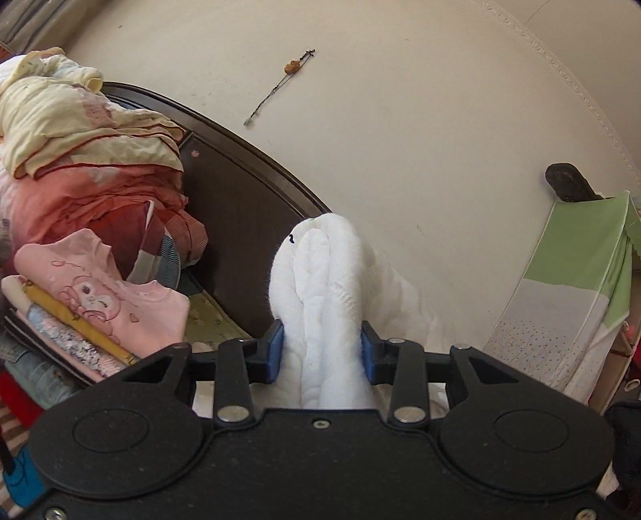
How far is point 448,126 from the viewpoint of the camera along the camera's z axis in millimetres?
938

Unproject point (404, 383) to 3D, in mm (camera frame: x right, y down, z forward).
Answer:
(23, 35, 76)

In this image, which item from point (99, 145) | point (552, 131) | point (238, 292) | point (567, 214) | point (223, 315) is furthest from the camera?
point (552, 131)

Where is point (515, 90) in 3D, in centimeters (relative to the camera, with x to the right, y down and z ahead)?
(86.2, -74.5, 96.7)

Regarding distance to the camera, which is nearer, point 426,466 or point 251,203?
point 426,466

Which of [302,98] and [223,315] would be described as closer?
[223,315]

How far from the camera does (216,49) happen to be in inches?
34.16

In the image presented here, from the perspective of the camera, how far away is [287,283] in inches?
5.97

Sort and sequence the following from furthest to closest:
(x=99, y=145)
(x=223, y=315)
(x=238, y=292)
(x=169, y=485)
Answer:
(x=238, y=292)
(x=223, y=315)
(x=99, y=145)
(x=169, y=485)

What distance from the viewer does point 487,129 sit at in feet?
3.122

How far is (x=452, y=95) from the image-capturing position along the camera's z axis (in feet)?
3.083

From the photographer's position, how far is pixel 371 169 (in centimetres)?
91.8

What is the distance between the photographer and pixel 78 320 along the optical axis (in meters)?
0.195

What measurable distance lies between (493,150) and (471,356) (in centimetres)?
114.8

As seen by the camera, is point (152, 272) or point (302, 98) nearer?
point (152, 272)

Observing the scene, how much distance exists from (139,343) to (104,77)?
4.234 feet

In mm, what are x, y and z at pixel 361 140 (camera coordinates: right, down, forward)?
(127, -379, 915)

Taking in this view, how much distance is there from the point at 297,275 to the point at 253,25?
118.5 centimetres

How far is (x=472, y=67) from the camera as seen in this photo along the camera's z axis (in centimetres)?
94.8

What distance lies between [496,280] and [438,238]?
11.44 inches

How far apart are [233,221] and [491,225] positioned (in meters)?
0.868

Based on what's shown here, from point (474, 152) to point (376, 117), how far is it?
0.386m

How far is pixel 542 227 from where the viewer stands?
0.975m
